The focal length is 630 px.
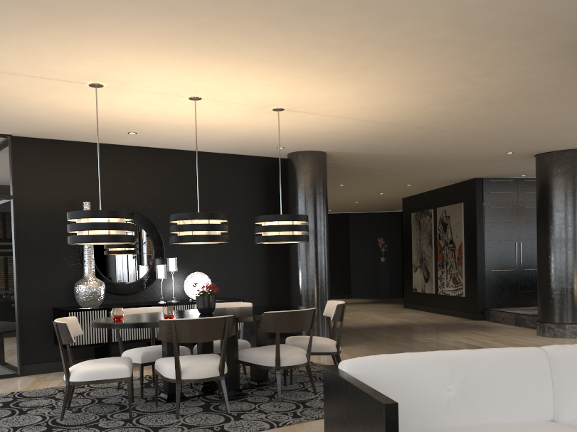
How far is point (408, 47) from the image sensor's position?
464cm

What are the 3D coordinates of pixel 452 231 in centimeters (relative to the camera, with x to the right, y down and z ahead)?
(337, 34, 1293)

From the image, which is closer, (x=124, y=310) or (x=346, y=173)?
(x=124, y=310)

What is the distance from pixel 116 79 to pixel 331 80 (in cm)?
176

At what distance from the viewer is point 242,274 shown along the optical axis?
8.73 meters

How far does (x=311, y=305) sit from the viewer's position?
855 centimetres

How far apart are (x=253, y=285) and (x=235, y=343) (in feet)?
10.8

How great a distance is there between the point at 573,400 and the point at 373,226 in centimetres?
1731

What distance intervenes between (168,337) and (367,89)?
2782mm

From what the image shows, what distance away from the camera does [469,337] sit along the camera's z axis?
373 inches

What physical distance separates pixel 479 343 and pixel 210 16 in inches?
254

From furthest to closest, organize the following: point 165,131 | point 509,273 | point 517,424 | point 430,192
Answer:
point 430,192 > point 509,273 > point 165,131 > point 517,424

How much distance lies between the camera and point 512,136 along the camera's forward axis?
8.07 m

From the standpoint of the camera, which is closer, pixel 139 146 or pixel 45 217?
pixel 45 217

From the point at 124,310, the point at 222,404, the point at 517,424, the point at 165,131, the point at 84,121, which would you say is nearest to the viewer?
the point at 517,424

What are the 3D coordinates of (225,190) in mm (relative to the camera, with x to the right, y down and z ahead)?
(-867, -348, 8677)

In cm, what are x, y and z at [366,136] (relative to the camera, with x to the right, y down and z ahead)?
(95, -97, 781)

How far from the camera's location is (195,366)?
492 centimetres

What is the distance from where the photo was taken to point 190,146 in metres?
8.14

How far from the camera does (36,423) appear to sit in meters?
4.75

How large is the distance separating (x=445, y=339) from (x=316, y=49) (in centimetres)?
596

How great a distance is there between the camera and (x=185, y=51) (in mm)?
4597

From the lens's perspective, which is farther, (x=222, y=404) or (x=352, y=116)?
(x=352, y=116)
